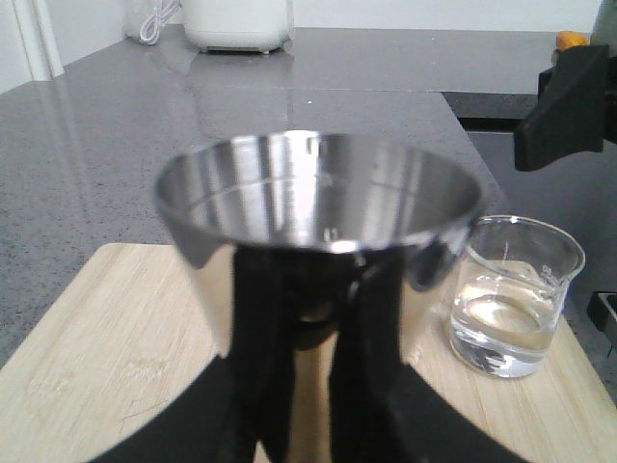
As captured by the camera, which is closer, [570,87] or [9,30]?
[570,87]

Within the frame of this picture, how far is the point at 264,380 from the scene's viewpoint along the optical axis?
7.1 cm

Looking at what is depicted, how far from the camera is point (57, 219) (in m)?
0.378

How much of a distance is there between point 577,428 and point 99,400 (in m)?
0.202

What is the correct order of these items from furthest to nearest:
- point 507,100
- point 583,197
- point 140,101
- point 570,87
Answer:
point 583,197
point 507,100
point 140,101
point 570,87

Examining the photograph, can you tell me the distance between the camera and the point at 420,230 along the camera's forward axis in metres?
0.117

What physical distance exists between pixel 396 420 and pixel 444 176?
65 millimetres

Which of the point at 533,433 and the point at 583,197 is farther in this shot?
the point at 583,197

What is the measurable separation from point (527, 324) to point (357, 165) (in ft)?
0.485

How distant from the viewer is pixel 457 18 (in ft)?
3.946

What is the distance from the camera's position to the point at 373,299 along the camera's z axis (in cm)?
6.2

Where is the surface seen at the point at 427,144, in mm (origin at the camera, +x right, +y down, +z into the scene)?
(133, -76, 534)

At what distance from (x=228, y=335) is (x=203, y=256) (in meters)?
0.014

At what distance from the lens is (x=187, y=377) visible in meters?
0.219

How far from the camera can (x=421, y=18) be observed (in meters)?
1.205

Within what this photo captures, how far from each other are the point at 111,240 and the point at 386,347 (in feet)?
1.063

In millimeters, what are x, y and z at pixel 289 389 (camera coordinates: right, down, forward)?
(-3, 26, 70)

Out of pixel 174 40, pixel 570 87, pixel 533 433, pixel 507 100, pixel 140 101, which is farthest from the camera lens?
pixel 174 40

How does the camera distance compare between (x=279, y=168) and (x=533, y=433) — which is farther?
(x=533, y=433)

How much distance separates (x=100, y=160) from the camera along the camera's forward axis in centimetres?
47.9

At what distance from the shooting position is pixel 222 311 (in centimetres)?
6.9

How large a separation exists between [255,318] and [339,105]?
615 mm

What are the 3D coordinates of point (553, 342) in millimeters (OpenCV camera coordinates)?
(124, 66, 243)
